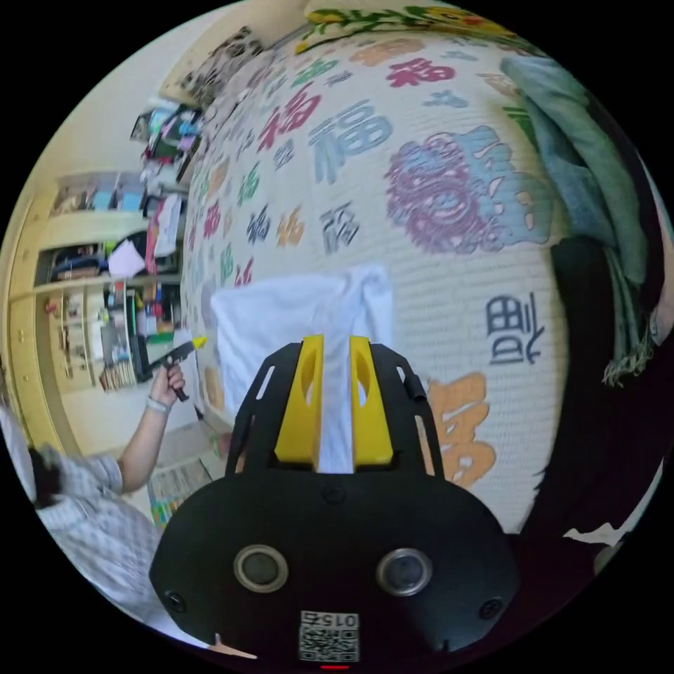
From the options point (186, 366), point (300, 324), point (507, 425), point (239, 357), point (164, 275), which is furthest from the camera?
point (164, 275)

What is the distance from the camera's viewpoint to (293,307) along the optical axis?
0.978 ft

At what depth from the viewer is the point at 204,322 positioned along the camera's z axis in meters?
0.582

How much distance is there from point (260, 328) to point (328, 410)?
19.7 centimetres

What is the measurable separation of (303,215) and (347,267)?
12.5cm

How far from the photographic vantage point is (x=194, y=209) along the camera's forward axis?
2.176 ft

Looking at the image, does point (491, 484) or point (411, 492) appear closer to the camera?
point (411, 492)

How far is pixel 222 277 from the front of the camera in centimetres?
45.5

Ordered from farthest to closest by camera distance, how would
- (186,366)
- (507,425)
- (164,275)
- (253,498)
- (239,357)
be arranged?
(164,275), (186,366), (239,357), (507,425), (253,498)

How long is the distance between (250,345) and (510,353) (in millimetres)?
422

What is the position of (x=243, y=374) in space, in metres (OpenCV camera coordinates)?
(-0.225, 0.073, 0.435)

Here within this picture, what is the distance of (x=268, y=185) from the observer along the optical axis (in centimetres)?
30.8

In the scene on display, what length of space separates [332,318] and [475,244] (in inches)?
7.40

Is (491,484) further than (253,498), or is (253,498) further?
(491,484)

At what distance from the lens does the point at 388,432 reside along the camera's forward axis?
6.6 cm

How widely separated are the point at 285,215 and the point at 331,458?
41.8 cm

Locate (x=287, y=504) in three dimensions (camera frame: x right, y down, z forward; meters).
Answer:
(-0.014, 0.043, 0.041)

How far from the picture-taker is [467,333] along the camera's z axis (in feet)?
0.558

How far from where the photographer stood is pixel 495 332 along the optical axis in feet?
0.508

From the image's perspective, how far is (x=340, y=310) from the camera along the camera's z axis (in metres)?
0.250

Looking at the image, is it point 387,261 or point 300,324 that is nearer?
point 387,261

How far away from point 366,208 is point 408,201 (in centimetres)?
5.4

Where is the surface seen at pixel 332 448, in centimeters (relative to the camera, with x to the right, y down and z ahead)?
(-1.0, 17.1, 29.8)
